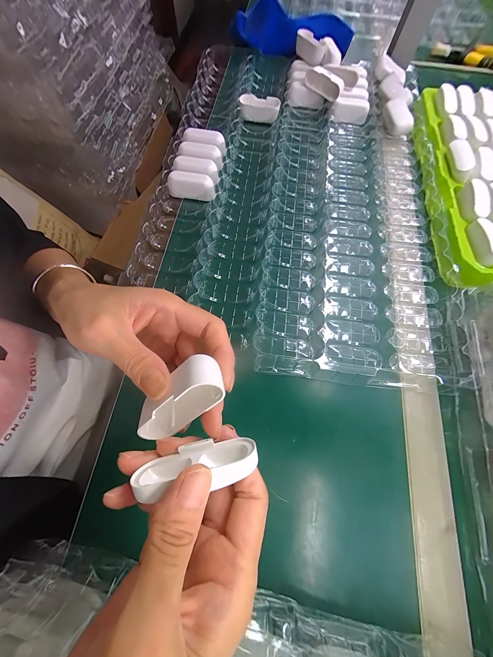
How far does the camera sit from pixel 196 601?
0.332ft

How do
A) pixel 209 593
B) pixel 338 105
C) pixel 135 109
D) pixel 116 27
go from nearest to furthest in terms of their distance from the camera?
pixel 209 593, pixel 338 105, pixel 116 27, pixel 135 109

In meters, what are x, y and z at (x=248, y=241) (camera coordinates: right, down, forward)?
(0.003, -0.117, 0.324)

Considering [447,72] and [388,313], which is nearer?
[388,313]

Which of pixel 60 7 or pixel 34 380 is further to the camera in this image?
pixel 60 7

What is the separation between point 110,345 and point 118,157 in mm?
853

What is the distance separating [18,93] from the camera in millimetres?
518

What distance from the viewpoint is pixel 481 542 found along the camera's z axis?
21.8cm

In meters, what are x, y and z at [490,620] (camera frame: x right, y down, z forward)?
(0.208, 0.249, 0.206)

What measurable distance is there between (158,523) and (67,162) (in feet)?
3.11

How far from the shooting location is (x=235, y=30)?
1.554ft

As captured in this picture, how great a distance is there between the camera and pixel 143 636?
80 millimetres

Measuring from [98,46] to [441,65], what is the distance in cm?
77.7

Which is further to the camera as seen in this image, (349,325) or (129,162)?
(129,162)

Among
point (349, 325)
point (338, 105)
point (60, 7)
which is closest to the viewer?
point (349, 325)

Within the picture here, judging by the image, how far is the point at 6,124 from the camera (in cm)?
61.2

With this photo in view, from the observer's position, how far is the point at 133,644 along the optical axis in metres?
0.08

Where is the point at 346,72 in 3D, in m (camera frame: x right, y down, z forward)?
(0.160, -0.412, 0.388)

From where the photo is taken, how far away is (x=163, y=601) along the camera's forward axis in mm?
87

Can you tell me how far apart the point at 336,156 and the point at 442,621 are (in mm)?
552

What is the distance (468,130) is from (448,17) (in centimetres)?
30.8

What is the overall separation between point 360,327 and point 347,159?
0.29 metres

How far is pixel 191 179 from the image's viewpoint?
1.079 ft
